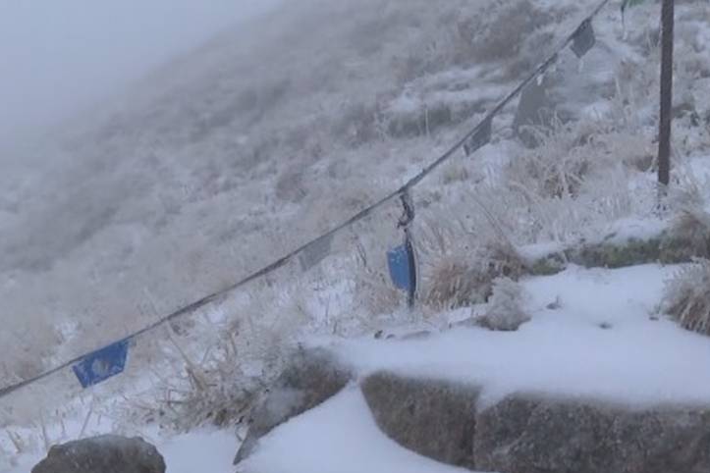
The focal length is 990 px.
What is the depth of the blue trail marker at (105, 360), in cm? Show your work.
Edges: (72, 370), (131, 342)
True span parallel to the image plane ≈ 31.9 cm
Span in the image = √((131 - 72)² + (370 - 342)²) = 65 px
Distance = focal length · true span / span in the image = 990 · 31.9 / 65 = 485.9 cm
